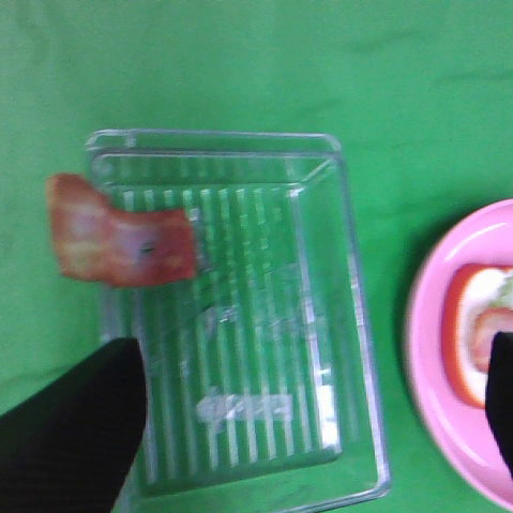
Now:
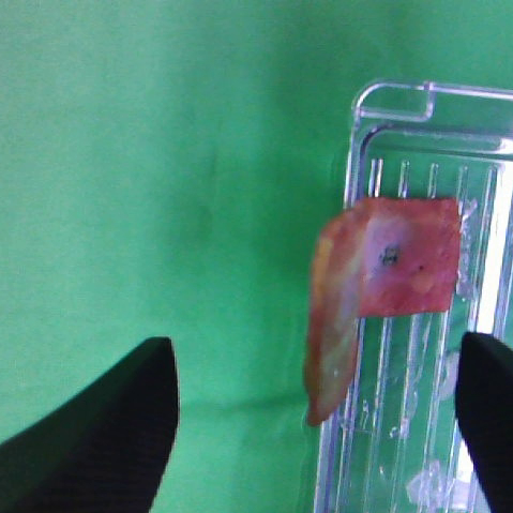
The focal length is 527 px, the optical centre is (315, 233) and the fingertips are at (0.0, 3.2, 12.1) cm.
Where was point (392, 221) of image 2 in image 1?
[143, 226]
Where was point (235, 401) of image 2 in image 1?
[49, 370]
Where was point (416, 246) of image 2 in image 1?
[163, 240]
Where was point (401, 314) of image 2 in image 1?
[161, 283]
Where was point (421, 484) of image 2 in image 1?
[205, 406]
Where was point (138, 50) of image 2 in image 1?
out of view
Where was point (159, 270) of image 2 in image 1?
out of view
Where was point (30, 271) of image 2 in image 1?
out of view
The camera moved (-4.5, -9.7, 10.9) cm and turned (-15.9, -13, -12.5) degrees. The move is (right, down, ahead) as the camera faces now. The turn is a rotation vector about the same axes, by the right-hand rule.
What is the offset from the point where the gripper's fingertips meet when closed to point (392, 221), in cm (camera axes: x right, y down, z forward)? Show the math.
Match in image 1: (143, 226)
Lens distortion: small
Without the rotation = (143, 226) rotated by (15.9, 13, 12.5) degrees = (284, 55)
Disparity in y = 55 - 221 = -166 px
Pixels from centre = 55 - 233 = -178 px
Depth = (focal length * move down - pixels from centre * move ahead) / disparity = (527 * (-9.7) - (-178) * 10.9) / (-166) = (-5111.9 - (-1940.2)) / (-166) = -3171.7 / (-166) = 19.1 cm
Right of the camera = (x - centre x) * depth / focal length = (392 - 315) * 19.1 / 527 = 2.8 cm
Down from the camera = (y - centre y) * depth / focal length = (221 - 233) * 19.1 / 527 = -0.4 cm
From the fingertips = (right, down, depth) - fingertips = (2.8, -0.4, 19.1) - (0.0, 3.2, 12.1) = (2.8, -3.6, 7.0) cm
Between the fingers? no
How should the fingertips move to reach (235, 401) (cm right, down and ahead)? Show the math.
Match in image 1: (49, 370)
Lens distortion: small
Without the rotation = (49, 370) rotated by (15.9, 13, 12.5) degrees = (183, 174)
Disparity in y = 174 - 401 = -227 px
Pixels from centre = 174 - 233 = -59 px
Depth = (focal length * move down - pixels from centre * move ahead) / disparity = (527 * (-9.7) - (-59) * 10.9) / (-227) = (-5111.9 - (-643.1)) / (-227) = -4468.8 / (-227) = 19.7 cm
Right of the camera = (x - centre x) * depth / focal length = (235 - 315) * 19.7 / 527 = -3.0 cm
Down from the camera = (y - centre y) * depth / focal length = (401 - 233) * 19.7 / 527 = 6.3 cm
From the fingertips = (right, down, depth) - fingertips = (-3.0, 6.3, 19.7) - (0.0, 3.2, 12.1) = (-3.0, 3.1, 7.6) cm
Between the fingers? no
